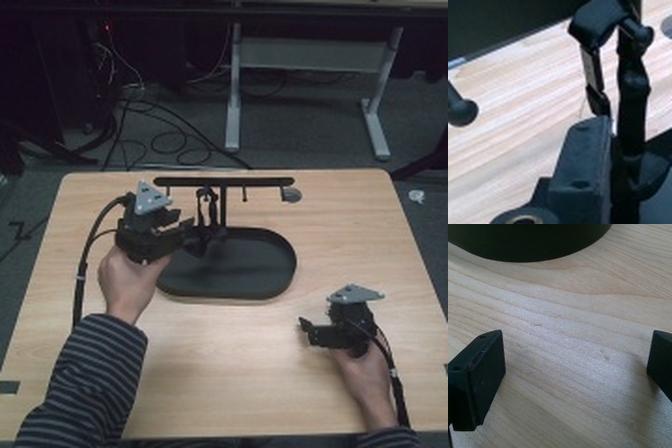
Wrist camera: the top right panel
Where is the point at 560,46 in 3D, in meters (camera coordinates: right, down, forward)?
(0.002, -0.065, 0.454)

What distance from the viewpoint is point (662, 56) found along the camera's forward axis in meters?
0.42

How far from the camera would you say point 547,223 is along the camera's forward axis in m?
0.07

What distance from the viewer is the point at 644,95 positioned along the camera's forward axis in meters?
0.20

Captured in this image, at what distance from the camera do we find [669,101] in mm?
383

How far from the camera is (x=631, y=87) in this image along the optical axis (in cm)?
19.4

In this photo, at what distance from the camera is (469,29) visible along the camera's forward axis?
163 mm

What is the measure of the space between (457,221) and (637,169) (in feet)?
0.51

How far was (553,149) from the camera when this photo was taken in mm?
362

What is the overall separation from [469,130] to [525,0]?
23.7cm

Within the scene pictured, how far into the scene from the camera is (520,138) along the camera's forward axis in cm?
37.5

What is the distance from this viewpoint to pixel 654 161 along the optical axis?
0.27m

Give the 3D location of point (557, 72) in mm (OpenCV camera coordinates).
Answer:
(0, -36, 426)

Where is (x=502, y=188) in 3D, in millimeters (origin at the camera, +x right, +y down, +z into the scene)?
(-42, 58, 343)
